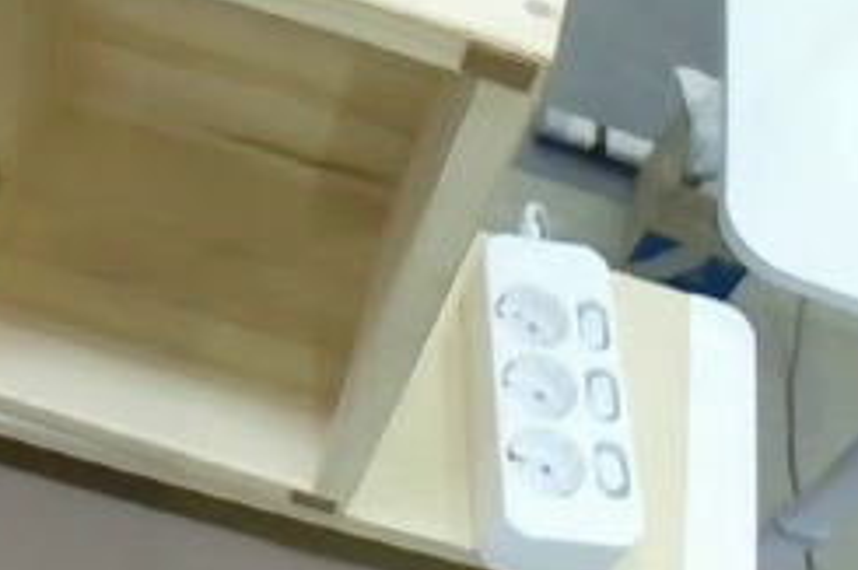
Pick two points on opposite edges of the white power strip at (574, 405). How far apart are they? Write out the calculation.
Real size ≈ 7.5 cm
Opposite edges: (475, 410), (629, 403)
Apparent size = √((629 - 475)² + (410 - 403)²) = 154 px
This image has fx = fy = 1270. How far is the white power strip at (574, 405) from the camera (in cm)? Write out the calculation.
Distance from the camera = focal length × real size / apparent size = 1270 × 7.5 / 154 = 61.9 cm
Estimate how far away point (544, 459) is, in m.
0.574
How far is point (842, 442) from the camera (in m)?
2.014
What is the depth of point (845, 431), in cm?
203.0
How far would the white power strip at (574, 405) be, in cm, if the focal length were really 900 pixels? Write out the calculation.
Distance from the camera = focal length × real size / apparent size = 900 × 7.5 / 154 = 43.8 cm
